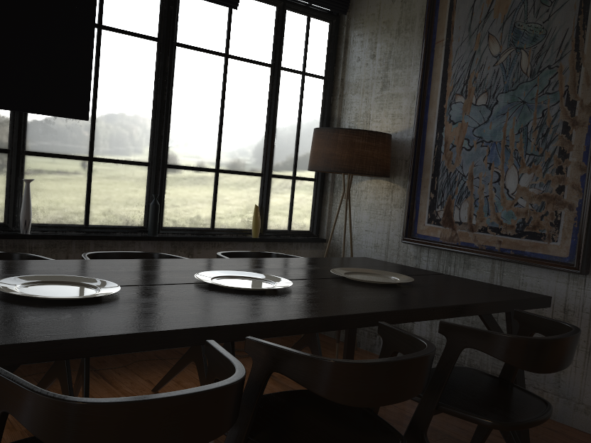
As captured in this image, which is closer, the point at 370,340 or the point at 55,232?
the point at 55,232

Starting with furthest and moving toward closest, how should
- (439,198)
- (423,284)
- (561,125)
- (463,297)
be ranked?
(439,198) > (561,125) > (423,284) > (463,297)

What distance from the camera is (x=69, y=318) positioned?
228cm

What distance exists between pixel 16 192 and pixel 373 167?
9.42 ft

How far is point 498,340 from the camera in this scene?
2791 mm

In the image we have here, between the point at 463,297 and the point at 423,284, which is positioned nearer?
the point at 463,297

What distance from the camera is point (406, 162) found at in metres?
5.79

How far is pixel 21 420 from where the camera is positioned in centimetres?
160

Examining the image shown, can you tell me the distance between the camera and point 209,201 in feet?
18.8

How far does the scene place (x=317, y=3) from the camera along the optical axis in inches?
242

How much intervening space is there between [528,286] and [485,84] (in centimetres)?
164

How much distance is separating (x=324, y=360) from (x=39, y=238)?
323 cm

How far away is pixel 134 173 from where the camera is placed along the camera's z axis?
5.22 metres

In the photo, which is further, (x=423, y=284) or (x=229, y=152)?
(x=229, y=152)

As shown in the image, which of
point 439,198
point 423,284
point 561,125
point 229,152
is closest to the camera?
point 423,284

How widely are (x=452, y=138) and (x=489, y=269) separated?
114 centimetres

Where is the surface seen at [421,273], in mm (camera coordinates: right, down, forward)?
(890, 369, 4467)

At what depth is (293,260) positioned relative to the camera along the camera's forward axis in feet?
14.9

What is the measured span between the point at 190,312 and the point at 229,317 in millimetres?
162

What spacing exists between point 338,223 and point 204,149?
1.65 metres

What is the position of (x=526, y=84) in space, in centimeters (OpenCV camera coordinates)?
(175, -104, 484)

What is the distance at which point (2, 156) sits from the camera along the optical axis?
455 centimetres

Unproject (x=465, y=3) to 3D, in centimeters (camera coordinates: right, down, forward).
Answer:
(141, -181, 527)
